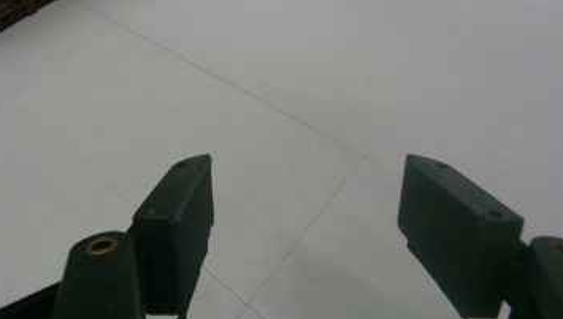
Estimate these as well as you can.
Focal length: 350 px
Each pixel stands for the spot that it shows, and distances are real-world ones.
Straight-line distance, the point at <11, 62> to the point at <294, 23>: 20.2 centimetres.
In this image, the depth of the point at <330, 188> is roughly 17.0 centimetres.
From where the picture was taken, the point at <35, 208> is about 17.4 centimetres away.
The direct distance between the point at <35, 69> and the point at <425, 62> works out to 26.0 centimetres.
